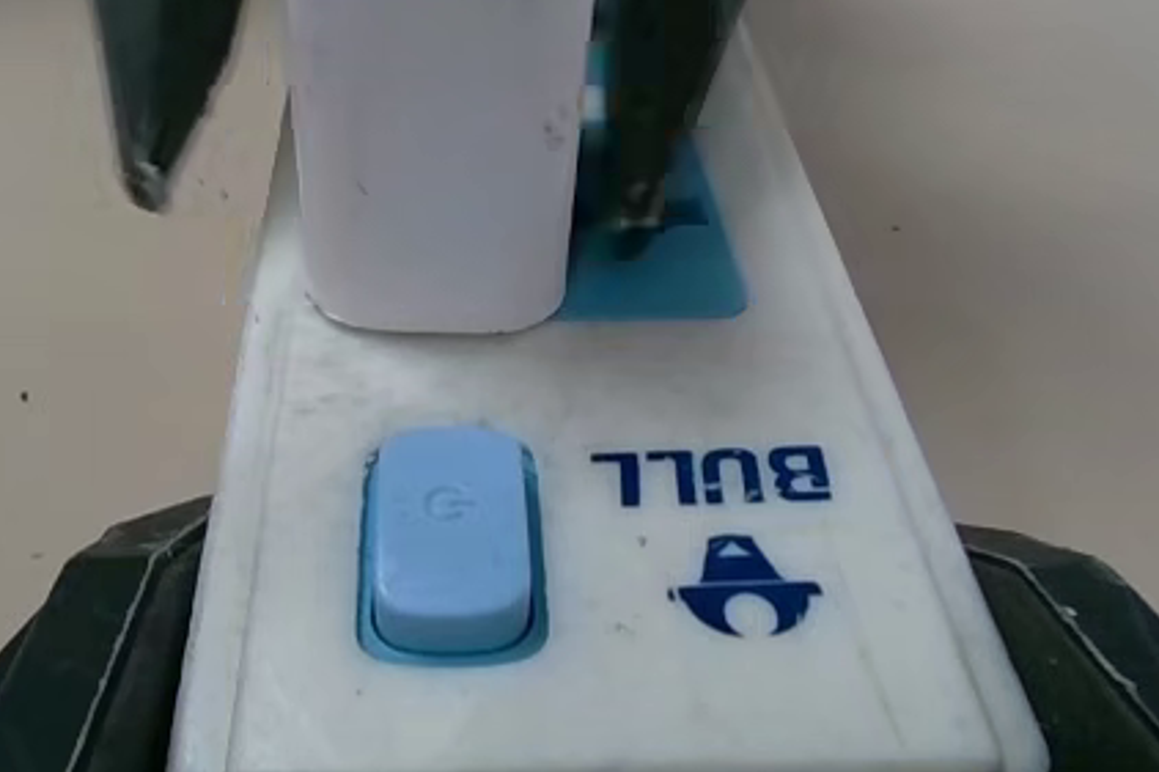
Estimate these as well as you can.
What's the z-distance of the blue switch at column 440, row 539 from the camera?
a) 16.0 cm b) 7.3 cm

b) 7.3 cm

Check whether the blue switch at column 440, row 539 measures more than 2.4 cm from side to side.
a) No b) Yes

a) No

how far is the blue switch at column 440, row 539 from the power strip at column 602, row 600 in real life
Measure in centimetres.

1.2 cm

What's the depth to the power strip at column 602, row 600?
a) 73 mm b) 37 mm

a) 73 mm

